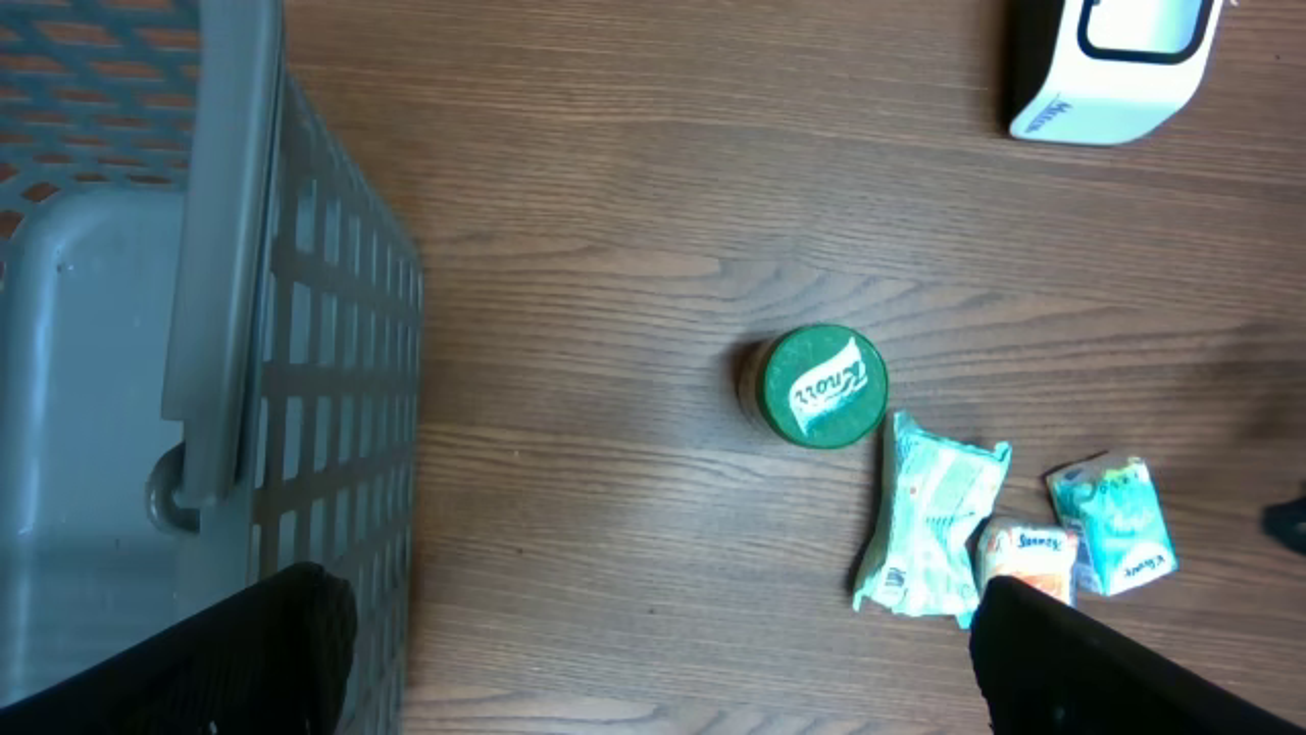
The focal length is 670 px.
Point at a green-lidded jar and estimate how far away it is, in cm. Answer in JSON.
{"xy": [813, 380], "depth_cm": 33.6}
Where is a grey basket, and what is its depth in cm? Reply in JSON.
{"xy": [211, 272], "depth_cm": 14.8}
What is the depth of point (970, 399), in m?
0.43
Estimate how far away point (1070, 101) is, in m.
0.39
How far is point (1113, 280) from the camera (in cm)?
43.4
